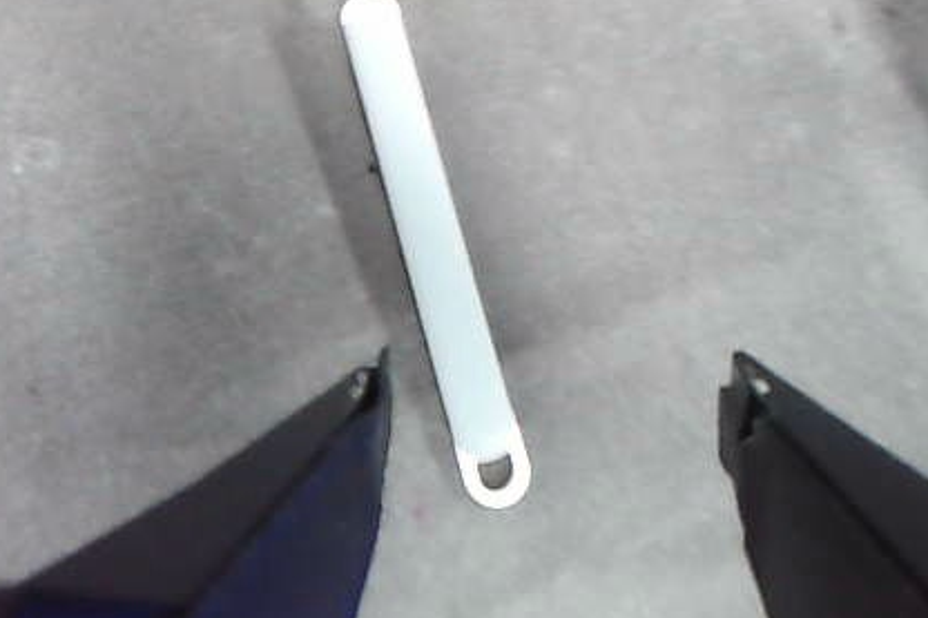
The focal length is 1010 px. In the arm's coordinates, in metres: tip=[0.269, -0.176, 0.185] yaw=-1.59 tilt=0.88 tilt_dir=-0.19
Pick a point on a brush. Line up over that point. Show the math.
Brush: pixel (413, 186)
Spot straight below the gripper: (436, 577)
Offset right in the image ≈ -0.016 m
Offset up in the image ≈ 0.109 m
Image right, in the arm's axes = (cos(yaw), sin(yaw)) = (cos(-1.59), sin(-1.59)) = (-0.019, -1.000)
Image up, in the arm's axes = (-sin(yaw), cos(yaw)) = (1.000, -0.019)
Move = offset right · image right + offset up · image up = -0.016 · (-0.019, -1.000) + 0.109 · (1.000, -0.019) = (0.109, 0.014) m
Target = tip + move = (0.269, -0.176) + (0.109, 0.014) = (0.378, -0.162) m
Distance to move = √(0.109² + 0.014²) = 0.110 m
Already lined up (within 0.02 m)? 0.110 ≥ 0.02, so no
